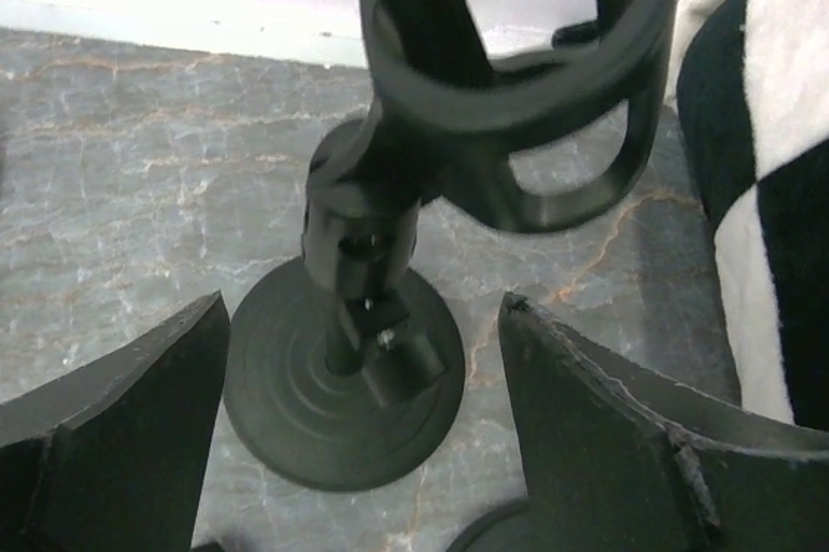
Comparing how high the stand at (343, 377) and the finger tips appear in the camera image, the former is lower.
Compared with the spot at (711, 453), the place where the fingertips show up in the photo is higher.
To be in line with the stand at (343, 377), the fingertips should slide 10 millimetres left.
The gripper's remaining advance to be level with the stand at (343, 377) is 47 millimetres.
